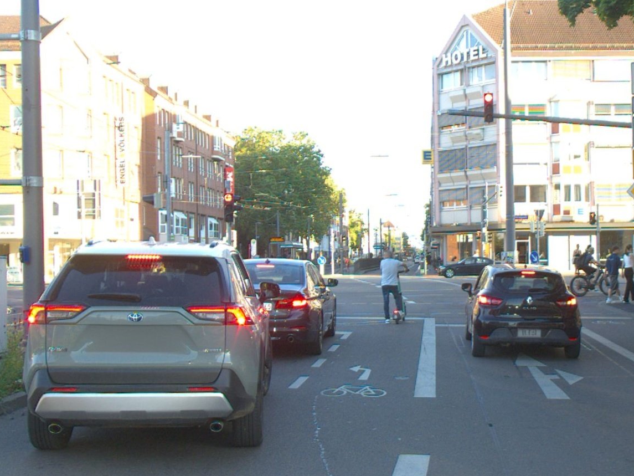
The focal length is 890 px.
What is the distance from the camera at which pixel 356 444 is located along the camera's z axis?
7.69 metres

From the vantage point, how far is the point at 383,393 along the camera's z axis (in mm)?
10593

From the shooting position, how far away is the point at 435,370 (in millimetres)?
12597

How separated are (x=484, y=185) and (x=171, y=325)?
6420 cm

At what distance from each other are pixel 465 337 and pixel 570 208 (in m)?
53.2

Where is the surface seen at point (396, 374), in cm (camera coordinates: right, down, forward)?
(109, 179, 1219)

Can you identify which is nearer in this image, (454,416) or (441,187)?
(454,416)

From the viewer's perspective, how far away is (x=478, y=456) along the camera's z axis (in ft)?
23.2

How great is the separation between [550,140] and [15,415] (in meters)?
63.3

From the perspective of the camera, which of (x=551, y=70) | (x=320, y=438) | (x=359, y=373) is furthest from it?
(x=551, y=70)

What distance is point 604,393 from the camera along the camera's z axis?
10.3 m

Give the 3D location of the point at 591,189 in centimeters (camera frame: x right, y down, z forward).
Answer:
(2135, -358, 6809)

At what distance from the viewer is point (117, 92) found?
7897cm

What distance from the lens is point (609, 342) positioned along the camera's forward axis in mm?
16334

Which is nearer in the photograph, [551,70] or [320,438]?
[320,438]

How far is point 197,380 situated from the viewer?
21.9 ft

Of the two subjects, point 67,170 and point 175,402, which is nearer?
point 175,402

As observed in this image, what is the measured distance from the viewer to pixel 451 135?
71512 mm

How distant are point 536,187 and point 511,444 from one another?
6633 centimetres

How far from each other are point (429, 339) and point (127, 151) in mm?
63831

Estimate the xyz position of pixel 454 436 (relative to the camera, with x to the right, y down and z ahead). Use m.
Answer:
(1.24, 1.70, 7.93)

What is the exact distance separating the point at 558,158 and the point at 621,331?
5142 cm

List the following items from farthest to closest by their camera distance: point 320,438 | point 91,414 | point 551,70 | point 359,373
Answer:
point 551,70
point 359,373
point 320,438
point 91,414
